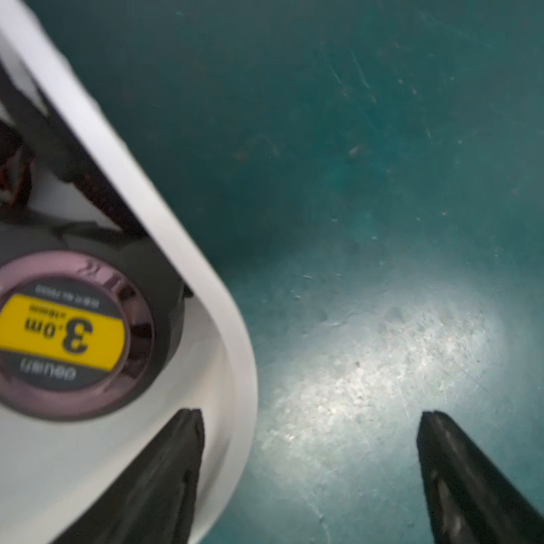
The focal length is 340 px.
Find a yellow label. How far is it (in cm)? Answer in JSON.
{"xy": [44, 329], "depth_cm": 9.1}
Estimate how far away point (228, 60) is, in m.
0.132
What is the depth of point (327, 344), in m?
0.154
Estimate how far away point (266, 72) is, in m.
0.136
